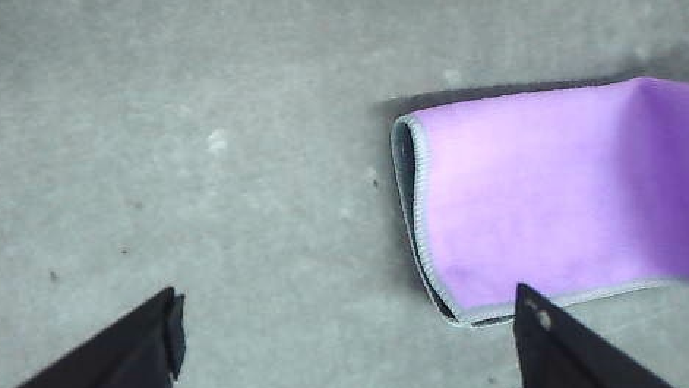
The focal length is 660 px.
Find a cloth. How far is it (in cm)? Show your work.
Location: (594, 192)
Edge pixels: (592, 88), (603, 295)
Span in the image = sqrt((603 - 592)^2 + (295 - 88)^2) = 207 px
Physical span: about 11.3 cm
Depth = focal length * physical span / span in the image = 660 * 11.3 / 207 = 36.0 cm
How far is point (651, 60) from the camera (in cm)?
39.3
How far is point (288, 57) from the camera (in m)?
0.313
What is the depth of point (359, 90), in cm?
32.5
